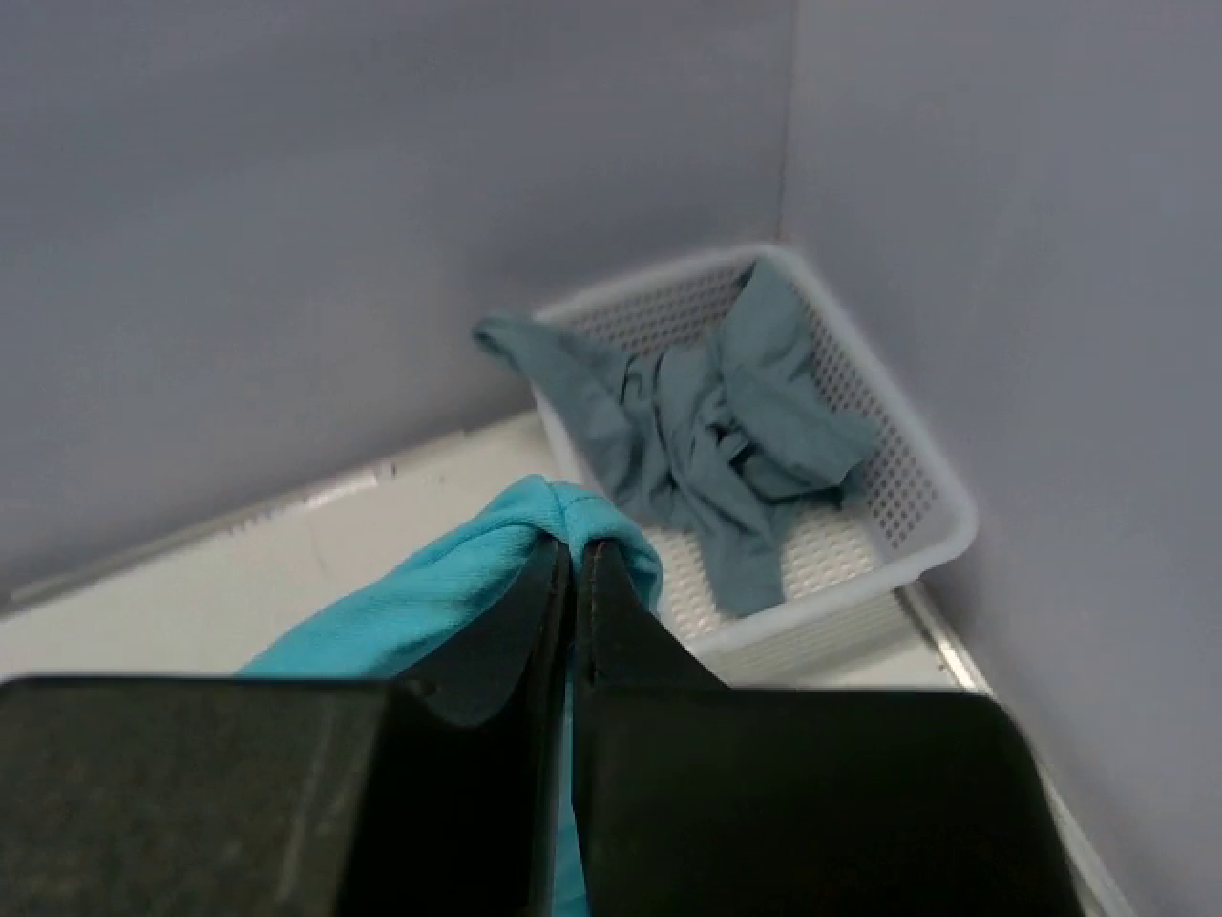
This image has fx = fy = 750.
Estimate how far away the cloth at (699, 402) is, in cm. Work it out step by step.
Physical size ~ 23.1 cm
Edges: (602, 485), (807, 311)
Apparent size = sqrt((807 - 602)**2 + (485 - 311)**2) = 269 px
Distance from the camera = focal length * physical size / apparent size = 750 * 23.1 / 269 = 64.4 cm
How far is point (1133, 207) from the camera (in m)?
0.330
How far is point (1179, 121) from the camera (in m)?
0.298
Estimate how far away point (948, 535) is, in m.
0.519
